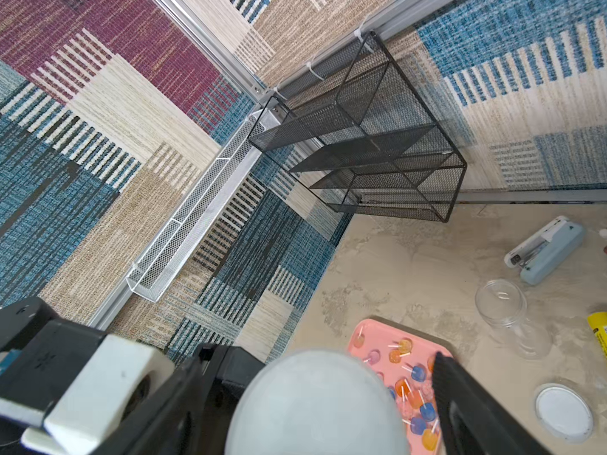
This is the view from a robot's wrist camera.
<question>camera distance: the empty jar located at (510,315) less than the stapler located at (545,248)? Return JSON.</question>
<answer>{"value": true}</answer>
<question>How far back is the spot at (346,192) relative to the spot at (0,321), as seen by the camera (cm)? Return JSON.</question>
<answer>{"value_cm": 60.2}</answer>
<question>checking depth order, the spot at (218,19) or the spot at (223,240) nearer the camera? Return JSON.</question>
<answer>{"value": "spot at (218,19)"}</answer>
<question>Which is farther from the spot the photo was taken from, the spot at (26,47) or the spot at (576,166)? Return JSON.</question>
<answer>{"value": "spot at (26,47)"}</answer>
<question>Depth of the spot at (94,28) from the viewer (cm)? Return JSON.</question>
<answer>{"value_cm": 55.8}</answer>
